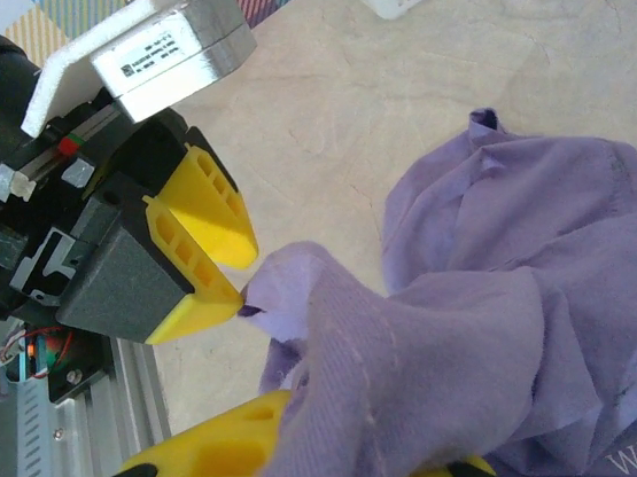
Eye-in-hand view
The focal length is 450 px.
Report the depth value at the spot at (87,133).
6.1 inches

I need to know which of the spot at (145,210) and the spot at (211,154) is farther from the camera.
The spot at (211,154)

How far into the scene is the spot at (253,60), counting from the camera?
22.4 inches

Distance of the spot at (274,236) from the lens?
15.9 inches

